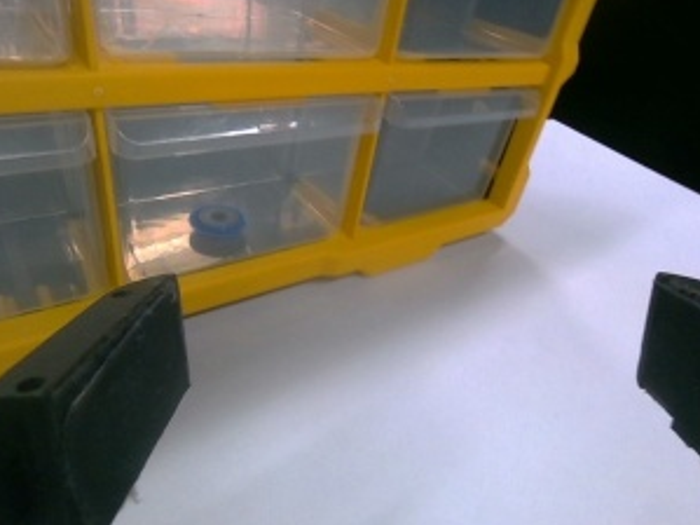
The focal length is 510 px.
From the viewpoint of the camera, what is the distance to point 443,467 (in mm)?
205

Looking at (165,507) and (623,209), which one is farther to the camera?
(623,209)

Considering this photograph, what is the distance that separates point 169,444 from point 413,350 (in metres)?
0.120

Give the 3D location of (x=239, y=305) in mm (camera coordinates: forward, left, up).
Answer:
(257, 55, -22)

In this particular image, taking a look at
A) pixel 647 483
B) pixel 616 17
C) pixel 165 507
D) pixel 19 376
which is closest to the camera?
pixel 19 376

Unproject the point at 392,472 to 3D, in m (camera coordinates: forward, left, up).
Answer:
(0.200, -0.017, -0.083)

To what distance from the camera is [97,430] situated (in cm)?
6.6

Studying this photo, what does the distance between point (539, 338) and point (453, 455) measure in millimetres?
101

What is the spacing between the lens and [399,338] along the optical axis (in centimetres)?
25.9

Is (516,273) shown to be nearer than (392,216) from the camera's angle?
No

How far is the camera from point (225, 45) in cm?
18.7

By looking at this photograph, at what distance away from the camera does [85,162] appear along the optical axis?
16.6 cm

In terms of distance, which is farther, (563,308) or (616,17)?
(616,17)

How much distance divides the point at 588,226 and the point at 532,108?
14.5 centimetres

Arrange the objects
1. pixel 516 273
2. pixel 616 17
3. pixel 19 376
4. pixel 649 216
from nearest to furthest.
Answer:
pixel 19 376 < pixel 516 273 < pixel 649 216 < pixel 616 17

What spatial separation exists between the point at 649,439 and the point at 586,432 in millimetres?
33

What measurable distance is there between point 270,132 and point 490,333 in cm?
15.9

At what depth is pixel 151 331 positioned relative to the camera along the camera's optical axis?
81 millimetres

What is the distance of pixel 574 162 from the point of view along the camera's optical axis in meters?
0.500

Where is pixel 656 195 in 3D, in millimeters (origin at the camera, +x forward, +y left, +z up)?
(470, -289, 63)

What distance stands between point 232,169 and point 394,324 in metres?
0.114

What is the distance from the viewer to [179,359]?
0.296 ft

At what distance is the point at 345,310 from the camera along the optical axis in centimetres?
26.9
